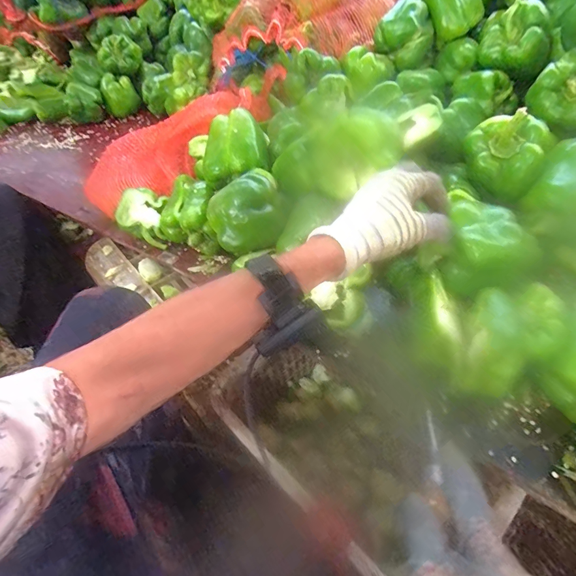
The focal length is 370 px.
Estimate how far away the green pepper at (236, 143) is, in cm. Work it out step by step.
Edges: (237, 108), (237, 176)
Real size ≈ 9.9 cm
Size in the image = 176 − 108 = 68 px
Depth = focal length × real size ÷ size in the image = 370 × 9.9 ÷ 68 = 53.9 cm
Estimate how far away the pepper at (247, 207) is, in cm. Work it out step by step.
Edges: (215, 236), (285, 198)
Real size ≈ 10.6 cm
Size in the image = √((285 − 215)² + (236 − 198)²) = 80 px
Depth = focal length × real size ÷ size in the image = 370 × 10.6 ÷ 80 = 49.0 cm
